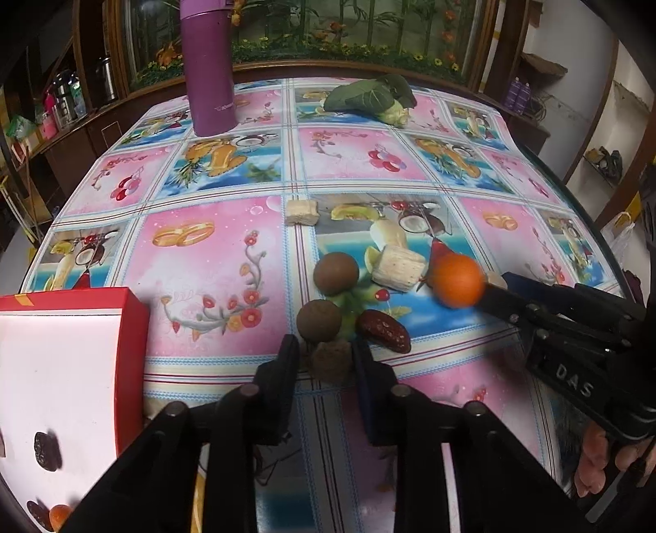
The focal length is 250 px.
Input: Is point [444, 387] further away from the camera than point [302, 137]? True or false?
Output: False
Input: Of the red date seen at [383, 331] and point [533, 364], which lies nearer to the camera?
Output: Point [533, 364]
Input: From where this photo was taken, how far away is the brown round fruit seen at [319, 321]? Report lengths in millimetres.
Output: About 122 mm
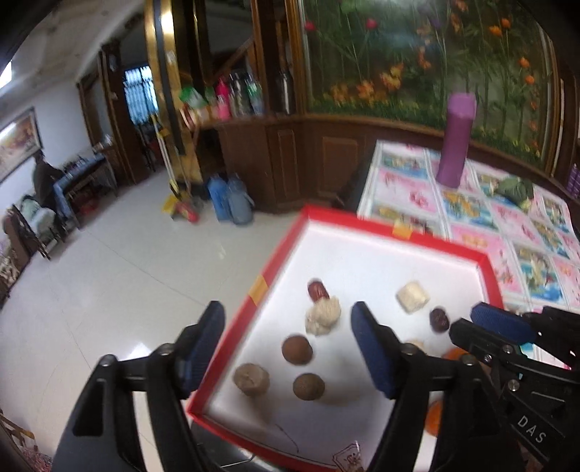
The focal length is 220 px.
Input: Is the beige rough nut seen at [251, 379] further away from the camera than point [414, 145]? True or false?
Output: False
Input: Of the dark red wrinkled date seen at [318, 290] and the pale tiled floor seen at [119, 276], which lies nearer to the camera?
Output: The dark red wrinkled date
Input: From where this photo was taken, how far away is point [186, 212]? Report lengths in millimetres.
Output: About 1799 mm
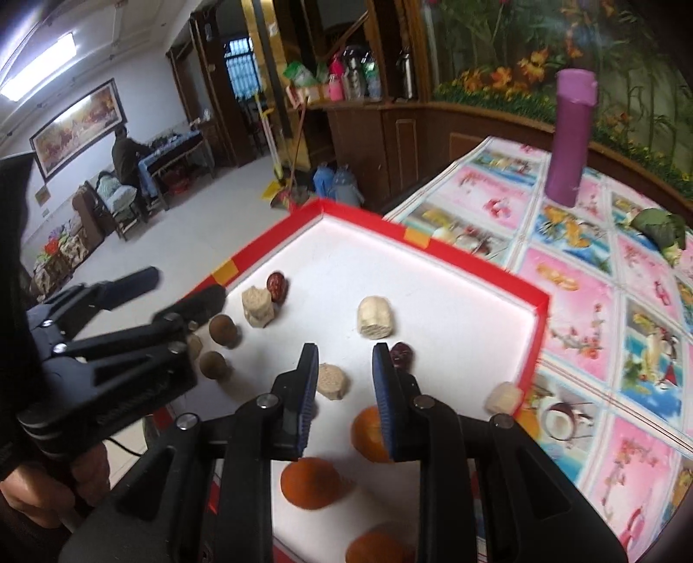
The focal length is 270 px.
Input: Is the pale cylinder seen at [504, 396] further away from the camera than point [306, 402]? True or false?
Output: True
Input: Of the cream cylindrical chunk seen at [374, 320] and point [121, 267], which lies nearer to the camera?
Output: The cream cylindrical chunk seen at [374, 320]
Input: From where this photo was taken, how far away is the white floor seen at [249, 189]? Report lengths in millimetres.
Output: About 2507 mm
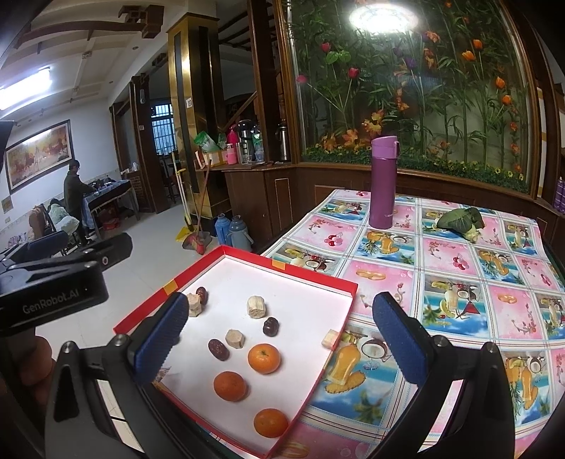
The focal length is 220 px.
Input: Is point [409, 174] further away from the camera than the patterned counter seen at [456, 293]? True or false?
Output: True
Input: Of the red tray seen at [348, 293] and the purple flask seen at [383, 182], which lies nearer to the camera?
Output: The red tray
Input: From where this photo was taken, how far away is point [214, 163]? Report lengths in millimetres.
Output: About 1886 mm
